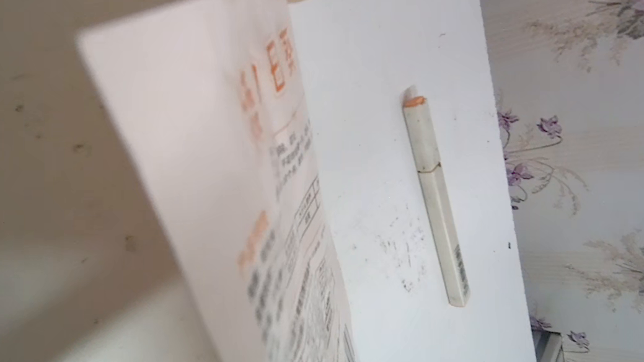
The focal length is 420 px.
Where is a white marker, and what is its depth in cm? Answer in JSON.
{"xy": [415, 108], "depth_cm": 22.6}
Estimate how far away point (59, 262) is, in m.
0.110
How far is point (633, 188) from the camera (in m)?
0.376
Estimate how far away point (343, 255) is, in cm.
19.3
